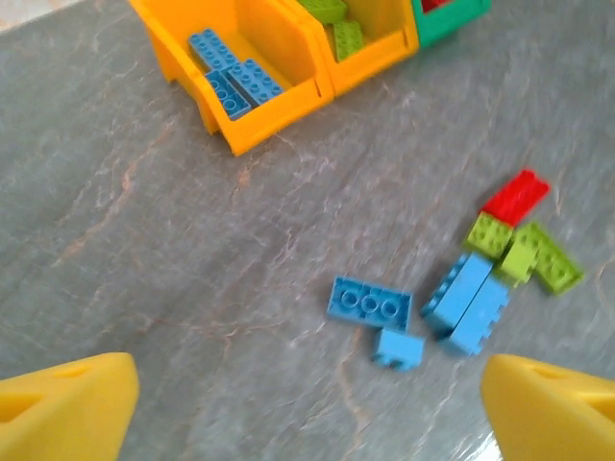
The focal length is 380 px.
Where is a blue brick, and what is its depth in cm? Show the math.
Pixel: (357, 302)
Endpoints: (330, 295), (409, 313)
Size in the image = √((409 - 330)² + (313 - 295)²) = 81 px
Physical size ≈ 6.4 cm
Depth = focal length · physical size / size in the image = 380 · 6.4 / 81 = 30.0 cm
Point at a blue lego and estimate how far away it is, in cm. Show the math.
Pixel: (398, 350)
Endpoints: (376, 345), (421, 357)
Size in the image = √((421 - 376)² + (357 - 345)²) = 47 px
Physical size ≈ 3.4 cm
Depth = focal length · physical size / size in the image = 380 · 3.4 / 47 = 27.5 cm
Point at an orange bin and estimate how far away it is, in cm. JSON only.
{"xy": [263, 31], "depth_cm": 40.3}
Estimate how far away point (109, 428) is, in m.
0.083
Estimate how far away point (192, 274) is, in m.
0.329
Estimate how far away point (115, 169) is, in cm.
37.1
